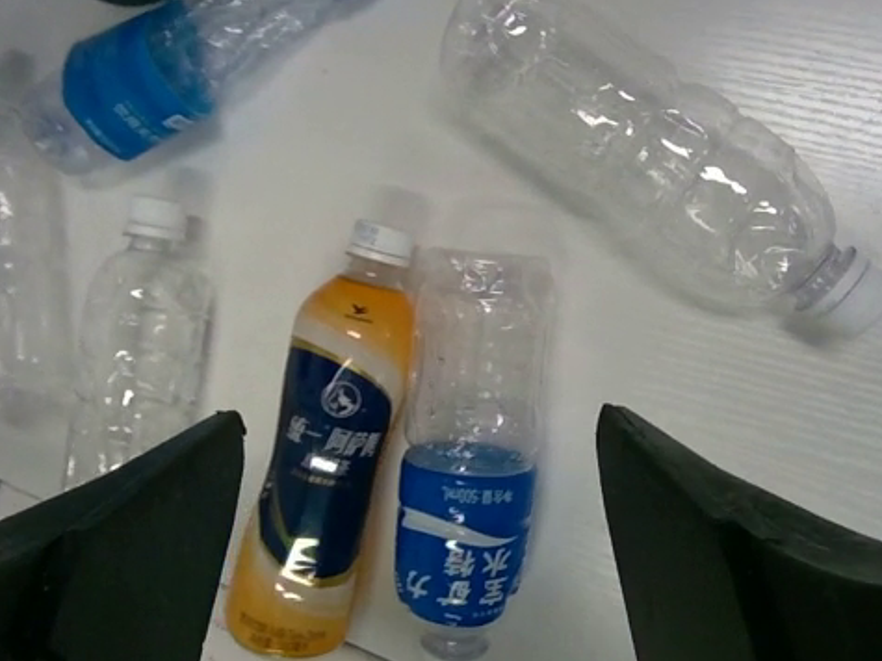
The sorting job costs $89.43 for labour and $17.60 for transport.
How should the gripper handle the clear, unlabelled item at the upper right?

Grip it gently around the middle, since its thin walls could crumple if squeezed hard.

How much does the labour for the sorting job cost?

The labour costs $89.43.

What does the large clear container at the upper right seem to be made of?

It seems to be made of thin, transparent plastic.

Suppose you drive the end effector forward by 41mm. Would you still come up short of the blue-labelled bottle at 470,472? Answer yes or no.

yes

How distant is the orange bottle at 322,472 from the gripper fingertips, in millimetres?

205mm

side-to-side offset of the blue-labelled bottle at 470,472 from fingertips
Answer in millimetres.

right 16mm

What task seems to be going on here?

Picking up or sorting bottles

